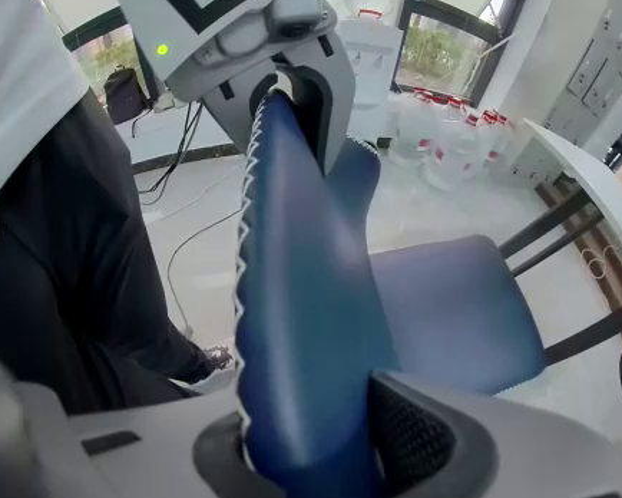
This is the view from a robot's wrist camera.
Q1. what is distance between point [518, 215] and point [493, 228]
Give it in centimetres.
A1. That's roughly 40 cm.

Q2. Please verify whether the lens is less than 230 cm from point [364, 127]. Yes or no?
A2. Yes

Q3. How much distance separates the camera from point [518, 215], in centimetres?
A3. Somewhere near 120 cm.

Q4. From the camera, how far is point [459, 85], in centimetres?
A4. Approximately 146 cm.

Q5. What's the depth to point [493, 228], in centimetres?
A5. The camera is 112 cm from point [493, 228].

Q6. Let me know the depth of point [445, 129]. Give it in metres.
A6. That's 1.09 m.

